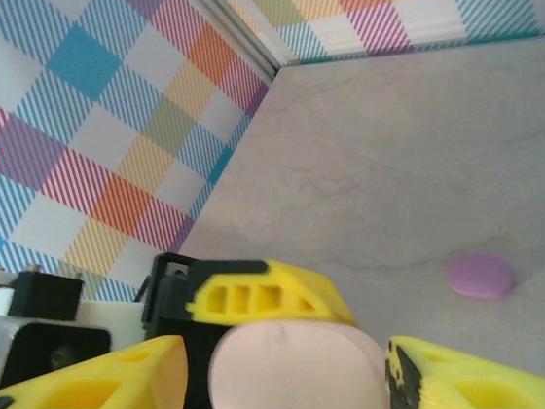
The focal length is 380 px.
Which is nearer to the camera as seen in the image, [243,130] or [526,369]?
[526,369]

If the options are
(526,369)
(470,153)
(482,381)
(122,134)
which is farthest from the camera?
(122,134)

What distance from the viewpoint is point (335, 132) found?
2.039ft

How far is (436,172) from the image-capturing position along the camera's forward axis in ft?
1.546

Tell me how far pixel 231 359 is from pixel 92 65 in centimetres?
65.3

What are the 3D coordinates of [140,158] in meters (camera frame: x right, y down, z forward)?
(-0.246, -0.086, 0.718)

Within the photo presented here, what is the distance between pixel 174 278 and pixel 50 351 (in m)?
0.055

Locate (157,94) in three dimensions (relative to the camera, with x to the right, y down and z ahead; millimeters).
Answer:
(-215, -204, 720)

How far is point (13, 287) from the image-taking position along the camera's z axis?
13.9cm

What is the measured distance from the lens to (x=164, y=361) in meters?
0.077

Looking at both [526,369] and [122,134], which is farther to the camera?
[122,134]

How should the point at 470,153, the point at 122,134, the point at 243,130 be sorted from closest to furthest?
the point at 470,153 < the point at 122,134 < the point at 243,130

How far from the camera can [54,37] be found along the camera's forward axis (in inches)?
23.55

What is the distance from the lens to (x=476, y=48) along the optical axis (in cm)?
52.3

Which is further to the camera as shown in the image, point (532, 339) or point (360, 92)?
point (360, 92)

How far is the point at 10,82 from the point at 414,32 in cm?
61.3

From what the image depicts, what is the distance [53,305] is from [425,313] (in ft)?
1.199

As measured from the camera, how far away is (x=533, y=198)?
1.269ft

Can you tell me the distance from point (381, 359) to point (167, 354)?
2.38 inches

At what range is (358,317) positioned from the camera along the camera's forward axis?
1.462 ft

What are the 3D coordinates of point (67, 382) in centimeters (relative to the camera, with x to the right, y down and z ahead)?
(-3.7, 3.2, 6.9)

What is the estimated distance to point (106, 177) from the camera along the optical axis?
0.684 m

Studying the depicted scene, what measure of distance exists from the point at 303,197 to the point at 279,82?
1.033 ft
